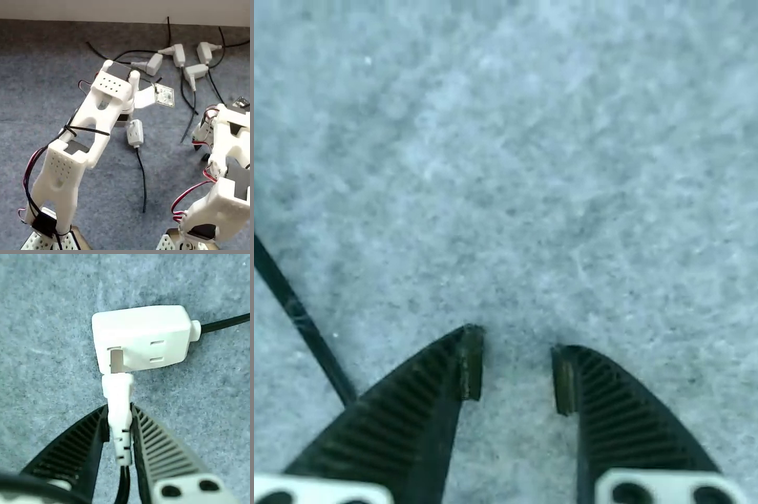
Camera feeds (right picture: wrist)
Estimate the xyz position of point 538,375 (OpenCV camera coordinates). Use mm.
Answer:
(10, 39, 150)

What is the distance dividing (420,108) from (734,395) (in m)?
0.126

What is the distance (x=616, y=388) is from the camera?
10.5cm

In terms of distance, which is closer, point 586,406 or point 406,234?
point 586,406

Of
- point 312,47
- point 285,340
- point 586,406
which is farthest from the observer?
point 285,340

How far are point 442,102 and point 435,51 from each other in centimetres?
1.3

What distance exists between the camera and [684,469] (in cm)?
8.1

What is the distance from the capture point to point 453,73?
12.4 cm

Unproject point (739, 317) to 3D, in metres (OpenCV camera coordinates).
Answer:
(0.068, 0.019, 0.137)

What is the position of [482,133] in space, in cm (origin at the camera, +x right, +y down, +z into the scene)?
(-0.6, -3.2, 12.8)

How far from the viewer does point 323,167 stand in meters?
0.136

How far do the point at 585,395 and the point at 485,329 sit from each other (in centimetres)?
4.8

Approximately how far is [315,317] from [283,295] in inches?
0.47

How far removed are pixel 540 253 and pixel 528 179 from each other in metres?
0.022

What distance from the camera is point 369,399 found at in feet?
0.314

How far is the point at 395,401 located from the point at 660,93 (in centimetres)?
9.7

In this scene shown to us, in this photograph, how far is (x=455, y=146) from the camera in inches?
5.13

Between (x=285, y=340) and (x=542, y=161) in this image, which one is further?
(x=285, y=340)

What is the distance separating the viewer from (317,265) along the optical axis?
0.477 ft

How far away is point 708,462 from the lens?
3.27 inches

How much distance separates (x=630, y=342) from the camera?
14.3 cm

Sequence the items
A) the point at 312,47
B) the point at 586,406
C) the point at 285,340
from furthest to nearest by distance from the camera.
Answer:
1. the point at 285,340
2. the point at 312,47
3. the point at 586,406
